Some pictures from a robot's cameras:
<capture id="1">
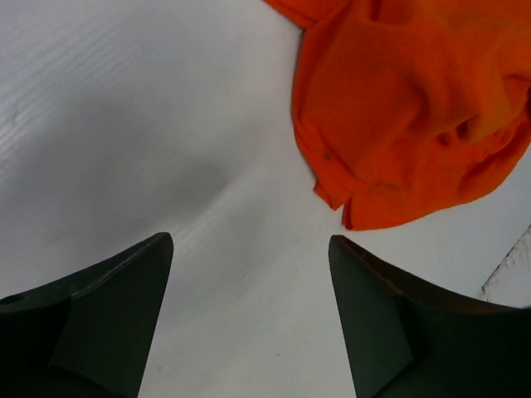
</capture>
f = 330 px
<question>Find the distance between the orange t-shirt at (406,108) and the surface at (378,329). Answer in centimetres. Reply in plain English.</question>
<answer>I'd say 11.7 centimetres.</answer>
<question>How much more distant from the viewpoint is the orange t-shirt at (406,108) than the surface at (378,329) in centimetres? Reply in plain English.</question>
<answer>by 7.1 centimetres</answer>
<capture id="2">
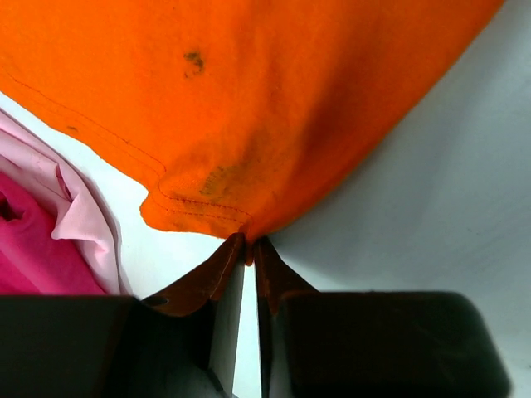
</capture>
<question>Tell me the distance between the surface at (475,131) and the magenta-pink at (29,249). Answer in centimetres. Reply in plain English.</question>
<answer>About 23.3 centimetres apart.</answer>
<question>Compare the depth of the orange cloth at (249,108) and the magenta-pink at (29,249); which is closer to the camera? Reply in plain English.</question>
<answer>That's the orange cloth.</answer>
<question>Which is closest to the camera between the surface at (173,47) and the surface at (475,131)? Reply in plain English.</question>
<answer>The surface at (475,131), it seems.</answer>
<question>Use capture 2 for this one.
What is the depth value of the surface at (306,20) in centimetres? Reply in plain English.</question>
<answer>Estimated at 8.3 centimetres.</answer>
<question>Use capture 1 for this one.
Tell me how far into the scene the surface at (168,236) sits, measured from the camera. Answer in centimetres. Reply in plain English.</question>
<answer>15.6 centimetres from the camera.</answer>
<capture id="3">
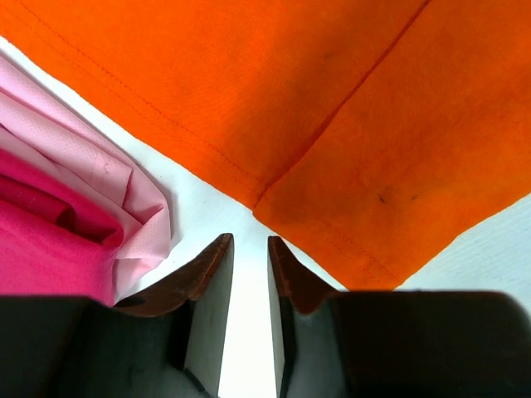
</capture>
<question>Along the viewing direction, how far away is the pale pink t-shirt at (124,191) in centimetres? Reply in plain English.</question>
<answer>It's roughly 17.7 centimetres from the lens.</answer>
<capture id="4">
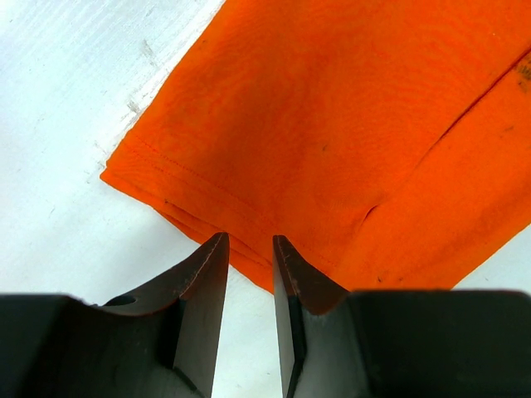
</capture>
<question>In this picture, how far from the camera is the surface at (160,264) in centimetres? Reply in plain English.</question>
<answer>Roughly 20.1 centimetres from the viewpoint.</answer>
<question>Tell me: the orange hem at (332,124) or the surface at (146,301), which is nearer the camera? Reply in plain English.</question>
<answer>I'd say the surface at (146,301).</answer>
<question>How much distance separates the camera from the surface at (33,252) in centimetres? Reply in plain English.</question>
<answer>It's roughly 19.6 centimetres from the lens.</answer>
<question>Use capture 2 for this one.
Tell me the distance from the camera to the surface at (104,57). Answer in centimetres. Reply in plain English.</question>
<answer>Somewhere near 12.8 centimetres.</answer>
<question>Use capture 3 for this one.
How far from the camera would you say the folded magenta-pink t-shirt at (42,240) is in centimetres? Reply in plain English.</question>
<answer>It's about 14.2 centimetres away.</answer>
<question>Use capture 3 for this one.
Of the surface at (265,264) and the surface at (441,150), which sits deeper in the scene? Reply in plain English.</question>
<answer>I'd go with the surface at (265,264).</answer>
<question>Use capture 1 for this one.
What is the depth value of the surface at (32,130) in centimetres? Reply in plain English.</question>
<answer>About 14.4 centimetres.</answer>
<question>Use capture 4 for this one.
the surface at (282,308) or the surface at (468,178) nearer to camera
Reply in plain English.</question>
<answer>The surface at (282,308) is closer.</answer>
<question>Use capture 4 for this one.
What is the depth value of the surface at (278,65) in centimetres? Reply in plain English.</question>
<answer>About 15.9 centimetres from the camera.</answer>
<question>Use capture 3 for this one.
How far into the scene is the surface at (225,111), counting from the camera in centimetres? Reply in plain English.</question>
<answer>About 14.5 centimetres.</answer>
